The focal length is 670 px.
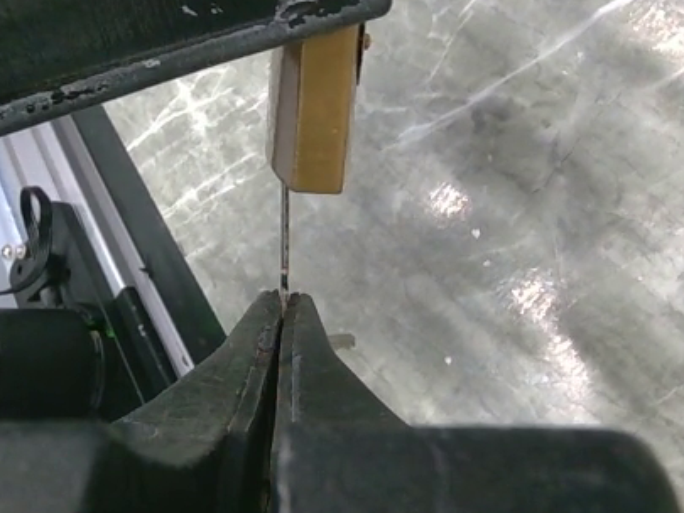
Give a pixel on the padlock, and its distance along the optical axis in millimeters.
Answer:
(318, 76), 108 millimeters

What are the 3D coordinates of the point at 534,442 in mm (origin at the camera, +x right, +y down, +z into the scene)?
(10, 9, 34)

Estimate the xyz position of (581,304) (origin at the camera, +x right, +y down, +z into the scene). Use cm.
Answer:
(7.3, 1.4, 20.6)

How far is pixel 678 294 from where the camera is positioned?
0.190 metres

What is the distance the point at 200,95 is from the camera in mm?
324

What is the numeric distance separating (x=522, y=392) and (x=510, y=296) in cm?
3.1

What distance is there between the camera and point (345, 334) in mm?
259

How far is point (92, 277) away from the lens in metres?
0.355

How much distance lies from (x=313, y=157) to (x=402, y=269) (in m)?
0.137

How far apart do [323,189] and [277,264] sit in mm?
171

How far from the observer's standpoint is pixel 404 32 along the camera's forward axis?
252 mm

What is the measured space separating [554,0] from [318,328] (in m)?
0.156

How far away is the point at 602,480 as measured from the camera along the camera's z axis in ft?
0.109

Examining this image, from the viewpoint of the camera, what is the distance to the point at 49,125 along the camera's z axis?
0.412 meters

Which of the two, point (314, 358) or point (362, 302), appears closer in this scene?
point (314, 358)

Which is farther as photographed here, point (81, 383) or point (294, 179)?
point (81, 383)

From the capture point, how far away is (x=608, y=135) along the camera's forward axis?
0.204 meters

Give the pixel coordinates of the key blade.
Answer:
(286, 243)

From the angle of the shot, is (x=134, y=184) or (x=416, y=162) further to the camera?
(x=134, y=184)
